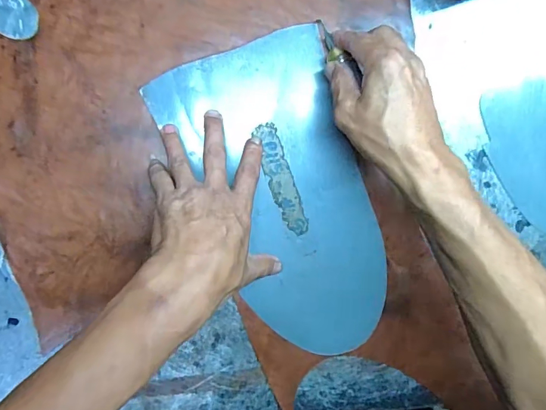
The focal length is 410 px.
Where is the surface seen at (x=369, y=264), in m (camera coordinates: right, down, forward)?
(0.095, 0.059, 0.404)

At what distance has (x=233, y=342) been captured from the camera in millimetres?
404

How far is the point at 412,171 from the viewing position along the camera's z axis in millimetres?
291

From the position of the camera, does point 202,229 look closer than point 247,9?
Yes

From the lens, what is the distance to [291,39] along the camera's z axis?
1.239ft

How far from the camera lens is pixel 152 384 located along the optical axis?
399 mm

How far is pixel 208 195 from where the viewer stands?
1.058 ft

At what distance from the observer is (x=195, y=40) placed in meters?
0.374

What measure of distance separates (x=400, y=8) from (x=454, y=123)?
12.1 centimetres

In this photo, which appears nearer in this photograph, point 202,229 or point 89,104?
point 202,229

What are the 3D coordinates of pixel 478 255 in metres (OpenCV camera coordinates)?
(0.140, 0.035, 0.280)

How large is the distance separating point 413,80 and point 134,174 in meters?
0.252

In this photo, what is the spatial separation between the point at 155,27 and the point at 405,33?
230mm

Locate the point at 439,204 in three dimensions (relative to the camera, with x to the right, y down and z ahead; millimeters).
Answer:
(116, 0, 286)

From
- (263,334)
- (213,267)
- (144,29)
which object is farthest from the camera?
(263,334)

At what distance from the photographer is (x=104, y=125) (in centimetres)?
37.2

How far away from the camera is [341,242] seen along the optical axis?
402mm

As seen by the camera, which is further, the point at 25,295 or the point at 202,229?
the point at 25,295

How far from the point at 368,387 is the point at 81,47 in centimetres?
42.3

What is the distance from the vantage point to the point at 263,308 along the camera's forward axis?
40.1 centimetres

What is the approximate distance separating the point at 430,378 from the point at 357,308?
0.110 meters

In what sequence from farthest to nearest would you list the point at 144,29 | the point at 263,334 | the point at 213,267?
1. the point at 263,334
2. the point at 144,29
3. the point at 213,267

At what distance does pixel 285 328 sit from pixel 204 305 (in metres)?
0.152
